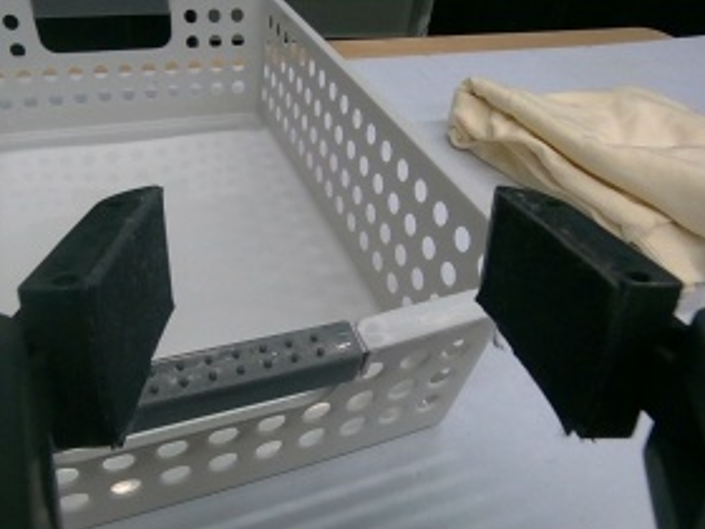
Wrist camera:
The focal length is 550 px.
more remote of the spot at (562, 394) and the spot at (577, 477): The spot at (577, 477)
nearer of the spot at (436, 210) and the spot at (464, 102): The spot at (436, 210)
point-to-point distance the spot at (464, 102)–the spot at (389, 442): 256mm
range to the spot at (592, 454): 217mm
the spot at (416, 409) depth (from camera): 195mm
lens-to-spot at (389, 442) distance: 205mm
